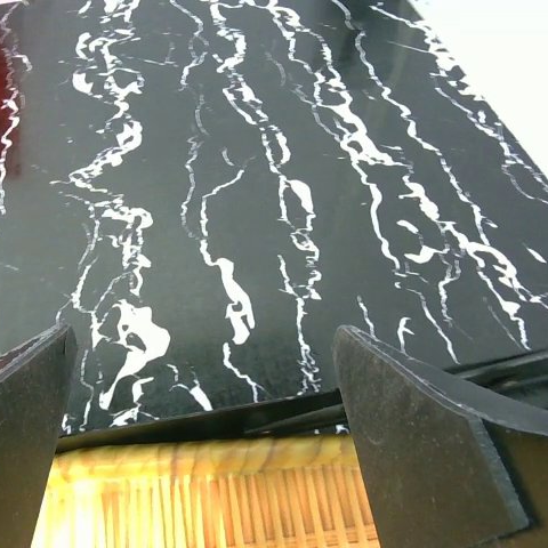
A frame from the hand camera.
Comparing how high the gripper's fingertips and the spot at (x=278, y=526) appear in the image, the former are higher.
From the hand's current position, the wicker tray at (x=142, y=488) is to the left.
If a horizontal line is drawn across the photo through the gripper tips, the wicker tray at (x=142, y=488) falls below it.
